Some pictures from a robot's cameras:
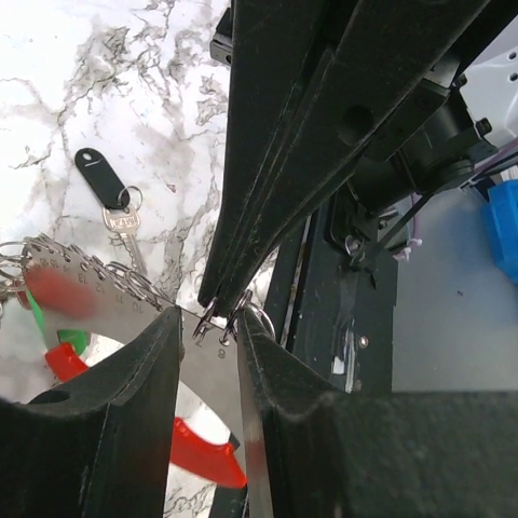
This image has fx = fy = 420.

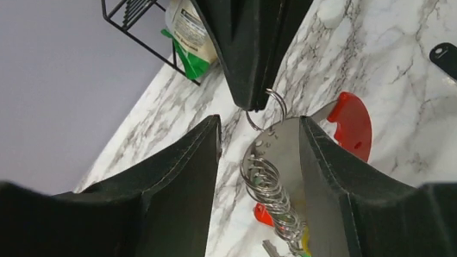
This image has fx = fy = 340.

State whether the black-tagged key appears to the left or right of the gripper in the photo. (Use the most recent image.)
Right
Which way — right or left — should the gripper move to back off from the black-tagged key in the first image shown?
Right
